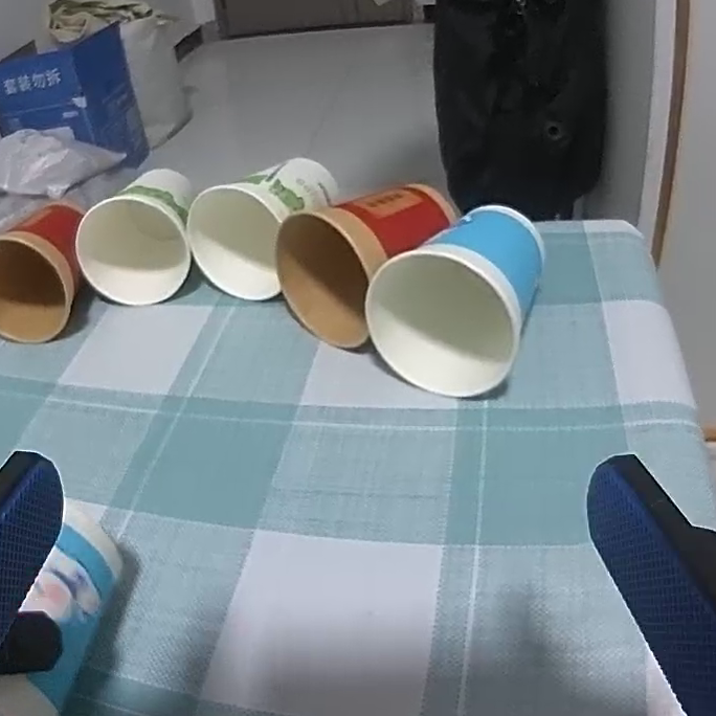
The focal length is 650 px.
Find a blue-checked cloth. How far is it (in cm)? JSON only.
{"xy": [372, 668], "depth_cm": 18.8}
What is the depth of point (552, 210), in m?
0.631
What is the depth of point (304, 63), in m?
2.239
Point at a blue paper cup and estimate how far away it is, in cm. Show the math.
Location: (447, 308)
Edge pixels: (378, 271), (525, 317)
Size in the image = sqrt((525 - 378)^2 + (317 - 271)^2) = 154 px
Real size: about 6.7 cm
Distance from the camera = focal length * real size / size in the image = 650 * 6.7 / 154 = 28.3 cm
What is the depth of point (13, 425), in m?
0.309
